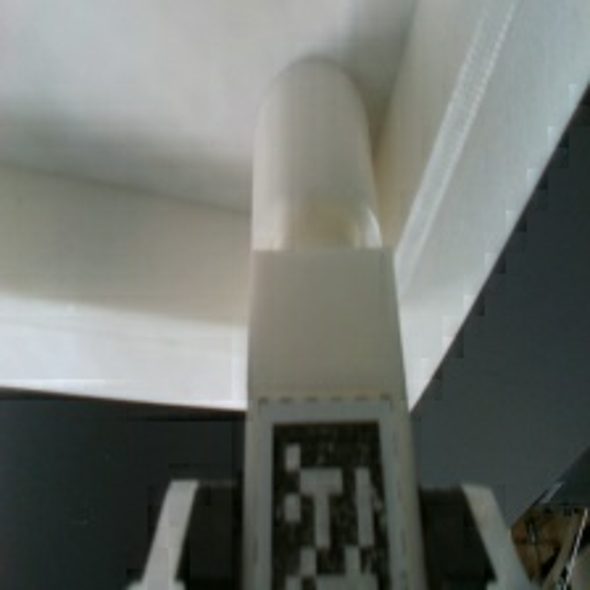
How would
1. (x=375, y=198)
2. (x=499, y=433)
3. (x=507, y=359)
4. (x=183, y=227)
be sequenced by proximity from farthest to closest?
(x=499, y=433)
(x=507, y=359)
(x=183, y=227)
(x=375, y=198)

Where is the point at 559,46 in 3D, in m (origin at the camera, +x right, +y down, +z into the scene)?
(0.049, -0.026, 0.078)

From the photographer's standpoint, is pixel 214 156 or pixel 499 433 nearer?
pixel 214 156

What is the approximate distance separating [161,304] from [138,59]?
35 millimetres

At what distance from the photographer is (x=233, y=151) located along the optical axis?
0.118 metres

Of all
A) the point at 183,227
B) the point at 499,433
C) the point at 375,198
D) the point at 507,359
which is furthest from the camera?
the point at 499,433

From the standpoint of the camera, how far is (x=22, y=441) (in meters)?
0.196

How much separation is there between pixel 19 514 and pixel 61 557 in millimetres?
42

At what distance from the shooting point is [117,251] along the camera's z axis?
0.375 ft

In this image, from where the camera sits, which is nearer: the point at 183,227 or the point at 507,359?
the point at 183,227

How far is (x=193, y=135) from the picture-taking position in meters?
0.115

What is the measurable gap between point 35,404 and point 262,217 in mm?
140

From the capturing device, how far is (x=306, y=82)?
0.105 meters

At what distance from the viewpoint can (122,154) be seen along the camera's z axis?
0.117 meters

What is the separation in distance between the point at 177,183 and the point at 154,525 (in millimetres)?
170

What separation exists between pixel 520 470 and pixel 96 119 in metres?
0.240

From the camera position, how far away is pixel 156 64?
10.4 cm

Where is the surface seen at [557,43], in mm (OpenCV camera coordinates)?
(48, -26, 78)

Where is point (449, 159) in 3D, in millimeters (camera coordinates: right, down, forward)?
(32, -16, 90)

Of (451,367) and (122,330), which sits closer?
(122,330)

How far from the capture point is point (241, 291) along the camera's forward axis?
0.391 ft

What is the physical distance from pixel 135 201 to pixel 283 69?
0.161 ft

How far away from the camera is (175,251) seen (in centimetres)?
11.9
